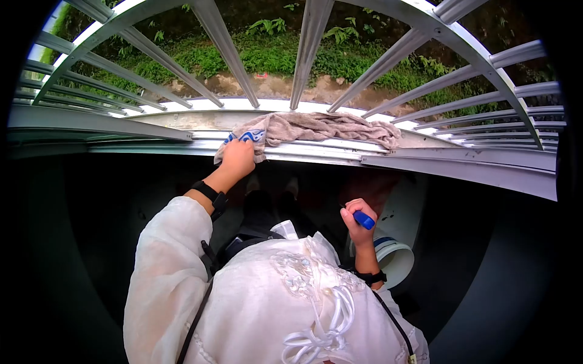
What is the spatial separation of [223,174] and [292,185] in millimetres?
858

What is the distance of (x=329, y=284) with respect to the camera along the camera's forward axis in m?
0.211

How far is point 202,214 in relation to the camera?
29.9cm

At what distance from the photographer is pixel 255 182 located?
4.032ft

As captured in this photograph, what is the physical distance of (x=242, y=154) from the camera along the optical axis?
0.404 m

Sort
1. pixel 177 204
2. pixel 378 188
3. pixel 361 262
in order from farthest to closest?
1. pixel 378 188
2. pixel 361 262
3. pixel 177 204

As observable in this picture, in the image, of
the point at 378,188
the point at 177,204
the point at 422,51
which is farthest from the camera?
the point at 422,51

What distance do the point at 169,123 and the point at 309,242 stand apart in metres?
0.556

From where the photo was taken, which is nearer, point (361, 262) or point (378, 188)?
point (361, 262)

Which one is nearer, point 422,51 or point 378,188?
point 378,188

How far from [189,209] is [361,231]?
1.057ft

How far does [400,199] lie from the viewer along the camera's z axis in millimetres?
1111

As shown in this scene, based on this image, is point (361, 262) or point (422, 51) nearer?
point (361, 262)

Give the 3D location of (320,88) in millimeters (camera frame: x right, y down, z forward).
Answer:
(371, -941, 1876)

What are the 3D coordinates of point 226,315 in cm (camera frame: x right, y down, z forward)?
(-6.1, 14.0, 13.8)

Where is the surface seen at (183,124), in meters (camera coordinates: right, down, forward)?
(-0.332, -0.160, 0.516)

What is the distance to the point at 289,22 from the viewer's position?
5.206 ft

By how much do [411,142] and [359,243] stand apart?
0.435 meters

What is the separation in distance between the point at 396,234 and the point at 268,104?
1252mm

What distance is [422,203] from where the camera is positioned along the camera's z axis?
1.097 meters

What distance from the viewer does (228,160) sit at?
1.257 feet

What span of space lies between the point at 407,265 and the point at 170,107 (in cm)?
143.9

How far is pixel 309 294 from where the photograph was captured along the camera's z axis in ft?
0.637
